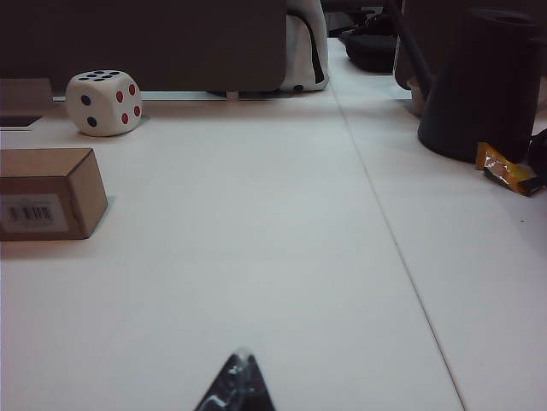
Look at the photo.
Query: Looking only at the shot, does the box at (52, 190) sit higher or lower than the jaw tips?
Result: higher
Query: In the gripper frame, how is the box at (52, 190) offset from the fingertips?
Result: left: 0.196 metres, down: 0.088 metres and forward: 0.234 metres
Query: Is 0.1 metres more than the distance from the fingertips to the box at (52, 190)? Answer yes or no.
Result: no
